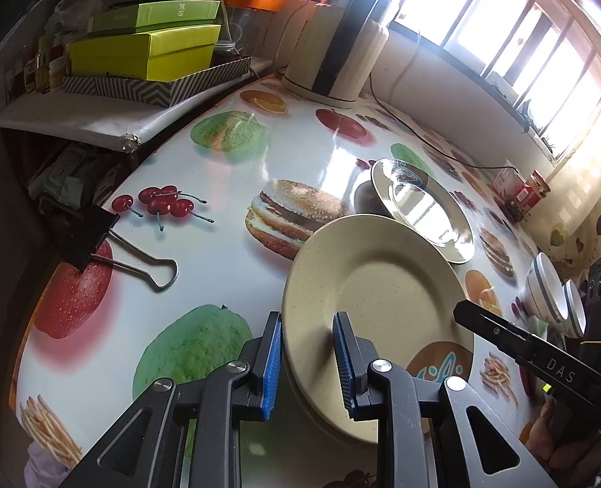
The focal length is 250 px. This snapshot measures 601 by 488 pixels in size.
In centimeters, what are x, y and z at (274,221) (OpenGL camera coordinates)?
(-2.0, 1.7, -18.7)

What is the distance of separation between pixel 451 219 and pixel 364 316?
207 mm

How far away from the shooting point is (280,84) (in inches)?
14.97

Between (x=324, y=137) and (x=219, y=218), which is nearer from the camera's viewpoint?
(x=219, y=218)

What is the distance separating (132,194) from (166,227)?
4.9 cm

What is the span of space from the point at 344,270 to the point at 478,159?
0.723 m

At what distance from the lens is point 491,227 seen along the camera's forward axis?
0.335 m

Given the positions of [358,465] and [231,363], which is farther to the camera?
[358,465]

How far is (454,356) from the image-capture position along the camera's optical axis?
0.137 metres

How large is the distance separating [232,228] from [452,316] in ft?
0.578

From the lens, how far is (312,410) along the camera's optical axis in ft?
0.319

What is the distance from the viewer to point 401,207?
0.239 meters

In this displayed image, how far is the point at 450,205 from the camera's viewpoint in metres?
0.273

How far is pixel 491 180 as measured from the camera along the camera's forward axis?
21.09 inches

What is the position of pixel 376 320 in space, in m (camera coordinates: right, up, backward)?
(0.046, -0.047, -0.141)

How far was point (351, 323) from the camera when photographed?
13.5cm

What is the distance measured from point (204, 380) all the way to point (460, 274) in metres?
0.259

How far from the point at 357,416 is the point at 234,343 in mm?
86

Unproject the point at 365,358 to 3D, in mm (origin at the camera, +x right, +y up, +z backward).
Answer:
(24, -42, -82)

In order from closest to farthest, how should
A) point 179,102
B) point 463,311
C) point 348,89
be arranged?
point 463,311, point 179,102, point 348,89

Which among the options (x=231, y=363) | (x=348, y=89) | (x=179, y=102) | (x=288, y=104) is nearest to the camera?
(x=231, y=363)

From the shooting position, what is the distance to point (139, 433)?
0.144 feet

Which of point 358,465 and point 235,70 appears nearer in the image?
point 358,465
